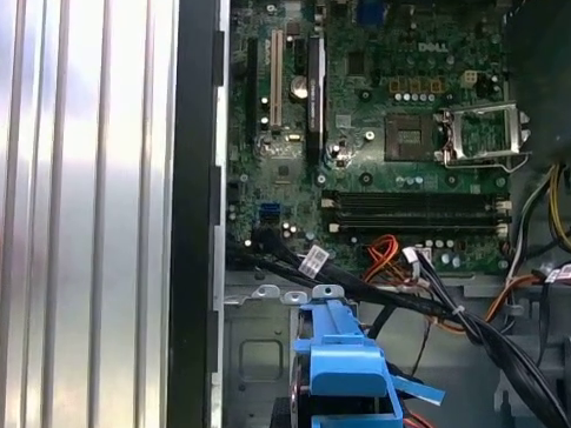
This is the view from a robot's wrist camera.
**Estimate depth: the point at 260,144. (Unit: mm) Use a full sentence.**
The point at 260,144 has a depth from the camera of 409 mm.

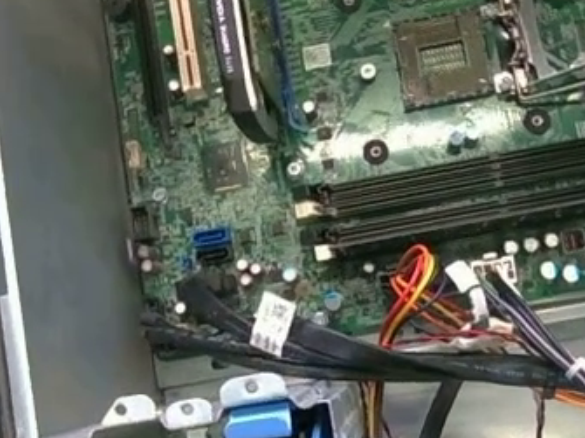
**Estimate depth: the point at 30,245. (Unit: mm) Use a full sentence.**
The point at 30,245 has a depth from the camera of 230 mm.

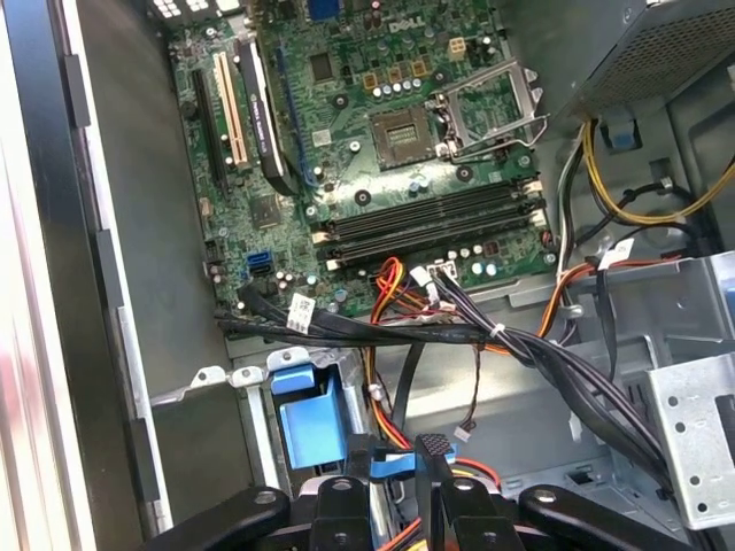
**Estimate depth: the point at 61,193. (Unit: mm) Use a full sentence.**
The point at 61,193 has a depth from the camera of 177 mm.

